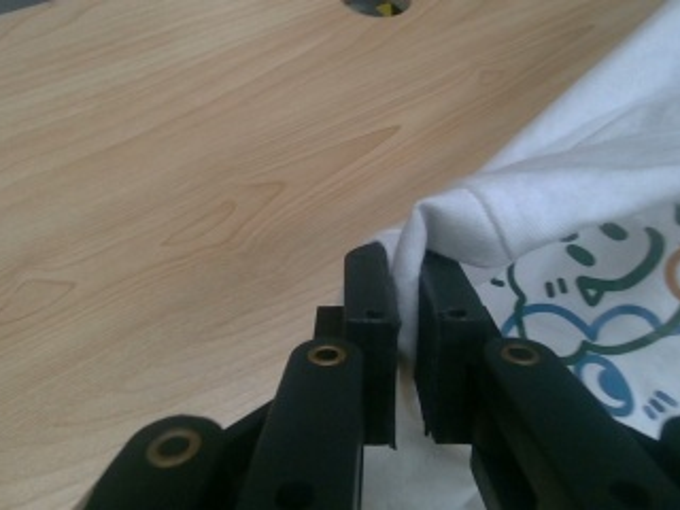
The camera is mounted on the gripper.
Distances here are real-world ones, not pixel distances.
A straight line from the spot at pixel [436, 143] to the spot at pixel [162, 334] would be 16.3 cm long.
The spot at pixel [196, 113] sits 24.1 cm from the camera.
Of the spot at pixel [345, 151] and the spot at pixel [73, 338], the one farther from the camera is the spot at pixel [345, 151].
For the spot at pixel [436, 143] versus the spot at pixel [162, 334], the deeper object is the spot at pixel [436, 143].
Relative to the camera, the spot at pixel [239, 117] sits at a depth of 24.2 cm.
